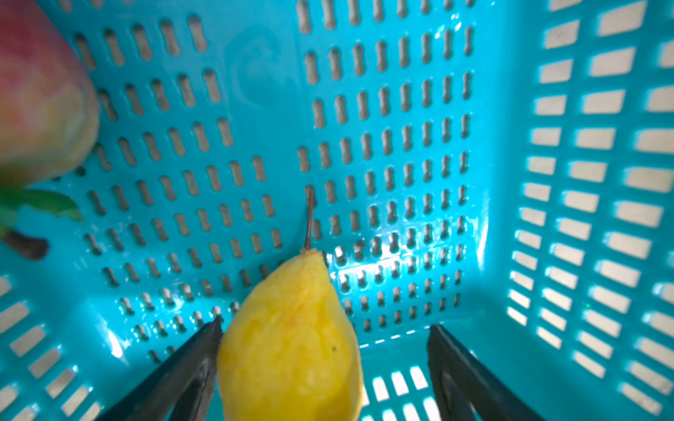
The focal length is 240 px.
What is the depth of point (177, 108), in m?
0.086
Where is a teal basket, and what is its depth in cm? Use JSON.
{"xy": [471, 126], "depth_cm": 10.4}
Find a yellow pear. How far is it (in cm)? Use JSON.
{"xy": [289, 355], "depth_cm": 7.9}
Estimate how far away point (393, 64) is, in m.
0.091
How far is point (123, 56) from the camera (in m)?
0.080
